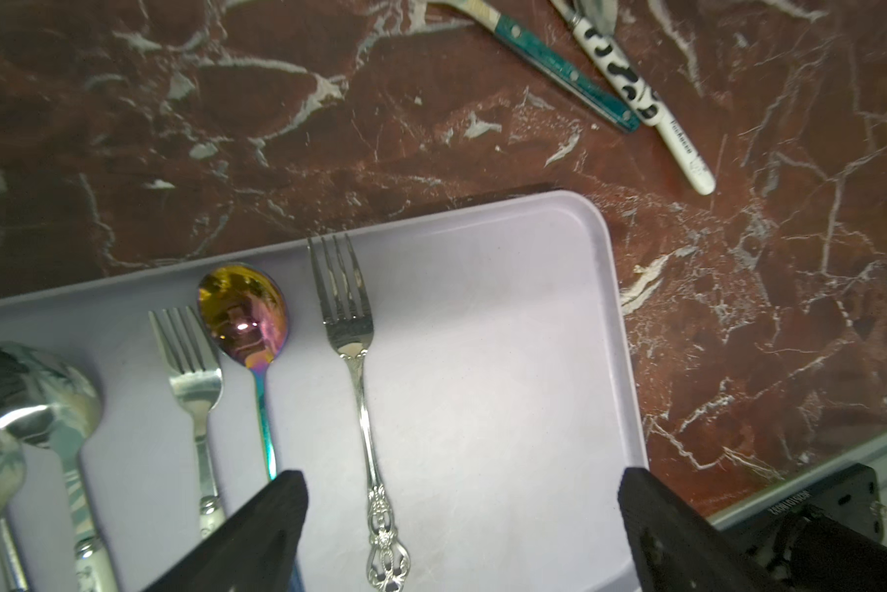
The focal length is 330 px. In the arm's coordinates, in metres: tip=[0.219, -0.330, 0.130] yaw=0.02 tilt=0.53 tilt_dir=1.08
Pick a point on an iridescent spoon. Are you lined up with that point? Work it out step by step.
Iridescent spoon: pixel (244, 317)
Where the gripper would land: (411, 380)
Error right in the image ≈ -0.084 m
Error up in the image ≈ 0.040 m
Image right, in the arm's axes = (cos(yaw), sin(yaw)) = (cos(0.02), sin(0.02)) = (1.000, 0.020)
Image up, in the arm's axes = (-sin(yaw), cos(yaw)) = (-0.020, 1.000)
Move = error right × image right + error up × image up = -0.084 × (1.000, 0.020) + 0.040 × (-0.020, 1.000) = (-0.085, 0.038) m
Target = tip + move = (0.219, -0.330) + (-0.085, 0.038) = (0.134, -0.292) m
Distance to move = √((-0.085)² + 0.038²) = 0.093 m
Lined up (within 0.02 m)? 0.093 ≥ 0.02, so no
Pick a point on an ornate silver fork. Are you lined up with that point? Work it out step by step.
Ornate silver fork: pixel (349, 317)
Where the gripper would land: (411, 380)
Error right in the image ≈ -0.036 m
Error up in the image ≈ 0.037 m
Image right, in the arm's axes = (cos(yaw), sin(yaw)) = (cos(0.02), sin(0.02)) = (1.000, 0.020)
Image up, in the arm's axes = (-sin(yaw), cos(yaw)) = (-0.020, 1.000)
Move = error right × image right + error up × image up = -0.036 × (1.000, 0.020) + 0.037 × (-0.020, 1.000) = (-0.037, 0.036) m
Target = tip + move = (0.219, -0.330) + (-0.037, 0.036) = (0.182, -0.294) m
Distance to move = √((-0.037)² + 0.036²) = 0.052 m
Lined up (within 0.02 m)? 0.052 ≥ 0.02, so no
